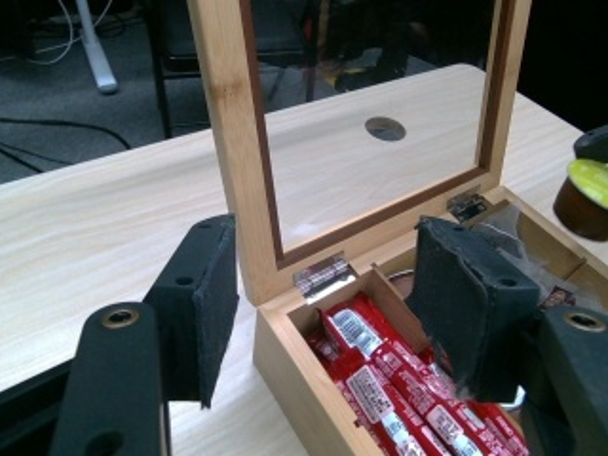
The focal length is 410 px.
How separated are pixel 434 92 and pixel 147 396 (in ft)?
0.856

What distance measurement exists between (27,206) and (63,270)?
0.085 metres

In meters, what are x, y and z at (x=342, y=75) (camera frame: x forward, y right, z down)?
(0.217, 0.020, -0.080)

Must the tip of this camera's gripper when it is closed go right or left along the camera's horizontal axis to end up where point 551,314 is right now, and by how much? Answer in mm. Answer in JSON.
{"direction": "right", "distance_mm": 34}

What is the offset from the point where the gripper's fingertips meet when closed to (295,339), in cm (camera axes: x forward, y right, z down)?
(11.0, -1.1, 5.3)

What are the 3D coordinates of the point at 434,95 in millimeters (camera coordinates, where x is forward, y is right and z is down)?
(267, 84, -85)

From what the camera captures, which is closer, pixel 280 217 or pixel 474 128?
pixel 280 217

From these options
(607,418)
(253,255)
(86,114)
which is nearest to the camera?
(607,418)

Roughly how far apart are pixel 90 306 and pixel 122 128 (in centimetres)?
128.8

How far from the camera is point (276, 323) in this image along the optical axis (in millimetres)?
228

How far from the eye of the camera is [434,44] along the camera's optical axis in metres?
0.249

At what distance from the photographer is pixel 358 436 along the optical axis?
0.195m

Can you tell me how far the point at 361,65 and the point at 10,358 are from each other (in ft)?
0.952

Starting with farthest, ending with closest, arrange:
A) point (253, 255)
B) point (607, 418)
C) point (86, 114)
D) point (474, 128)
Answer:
point (86, 114)
point (474, 128)
point (253, 255)
point (607, 418)

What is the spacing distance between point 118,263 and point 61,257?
0.045m

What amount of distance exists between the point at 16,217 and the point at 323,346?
284 mm

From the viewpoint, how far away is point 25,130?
135.1 cm

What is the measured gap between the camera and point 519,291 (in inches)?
2.79

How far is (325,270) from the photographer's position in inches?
10.05

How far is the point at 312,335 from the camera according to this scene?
265 millimetres

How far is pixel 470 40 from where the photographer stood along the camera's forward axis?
0.267 meters

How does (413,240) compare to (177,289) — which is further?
(413,240)

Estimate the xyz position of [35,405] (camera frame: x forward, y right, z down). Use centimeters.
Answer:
(6.1, -4.1, 2.7)

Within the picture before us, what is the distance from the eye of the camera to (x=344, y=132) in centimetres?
23.4

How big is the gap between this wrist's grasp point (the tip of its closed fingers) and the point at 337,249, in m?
0.144

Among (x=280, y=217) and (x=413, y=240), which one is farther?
(x=413, y=240)

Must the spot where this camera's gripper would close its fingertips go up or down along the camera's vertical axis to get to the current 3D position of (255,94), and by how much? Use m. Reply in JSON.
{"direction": "up", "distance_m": 0.068}
